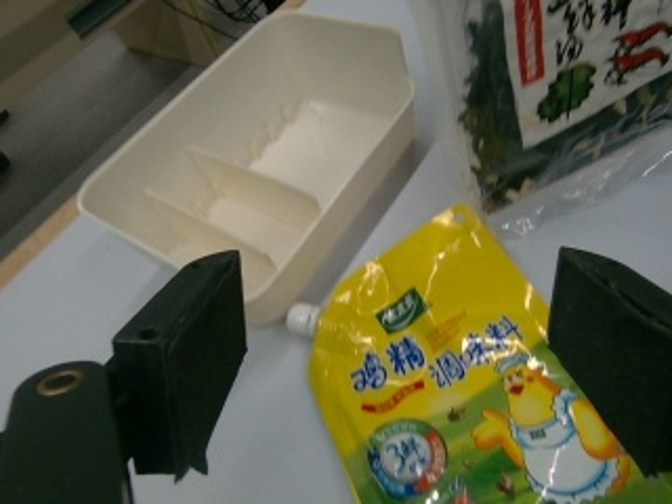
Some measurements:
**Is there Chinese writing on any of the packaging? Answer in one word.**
Yes

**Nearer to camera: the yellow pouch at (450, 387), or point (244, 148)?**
the yellow pouch at (450, 387)

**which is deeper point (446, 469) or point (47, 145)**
point (47, 145)

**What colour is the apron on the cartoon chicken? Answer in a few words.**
White and light blue

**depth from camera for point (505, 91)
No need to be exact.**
about 26 cm

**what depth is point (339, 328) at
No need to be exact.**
about 29 cm

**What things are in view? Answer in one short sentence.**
A divided plastic tray, a pouch with a white cap and a clear bag of dark dried food are on a table, with black gripper fingers in front.

